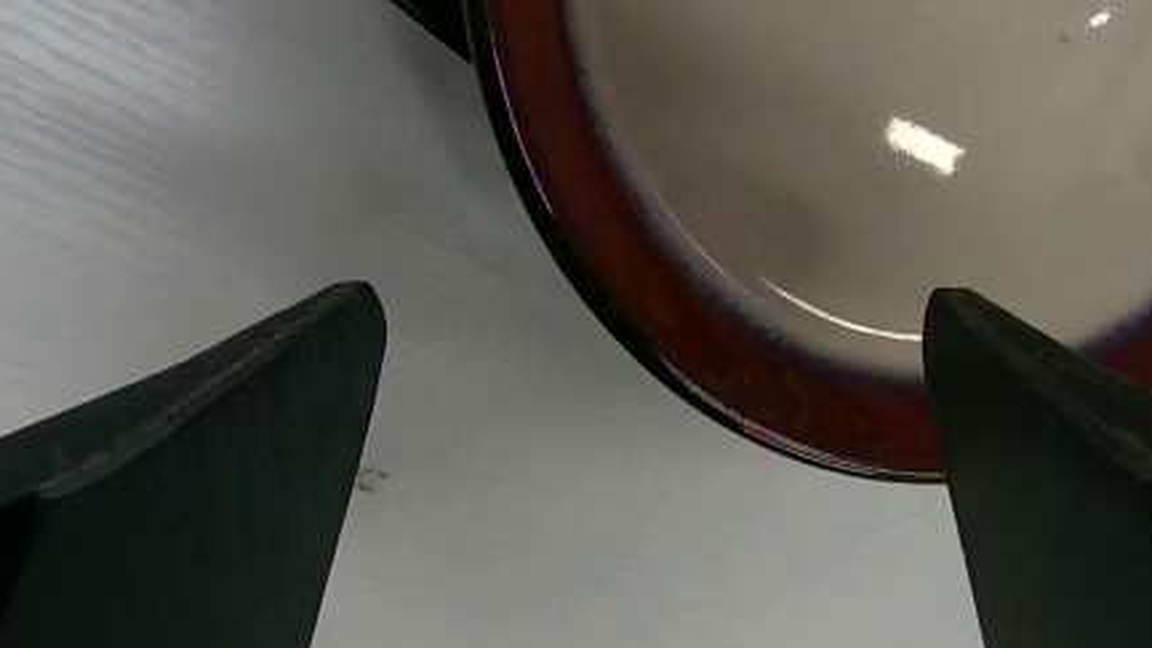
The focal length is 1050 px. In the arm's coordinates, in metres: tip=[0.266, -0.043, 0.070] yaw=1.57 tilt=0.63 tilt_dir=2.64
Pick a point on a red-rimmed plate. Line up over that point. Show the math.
Red-rimmed plate: pixel (622, 204)
Spot straight below the gripper: (632, 277)
Error right in the picture ≈ 0.001 m
Error up in the picture ≈ 0.008 m
Picture right, in the arm's axes = (cos(yaw), sin(yaw)) = (cos(1.57), sin(1.57)) = (0.001, 1.000)
Picture up, in the arm's axes = (-sin(yaw), cos(yaw)) = (-1.000, 0.001)
Move = error right * picture right + error up * picture up = 0.001 * (0.001, 1.000) + 0.008 * (-1.000, 0.001) = (-0.008, 0.001) m
New position = tip + move = (0.266, -0.043) + (-0.008, 0.001) = (0.258, -0.042) m
Length of the move = sqrt((-0.008)^2 + 0.001^2) = 0.008 m
Lined up already (within 0.02 m)? 0.008 < 0.02, so yes
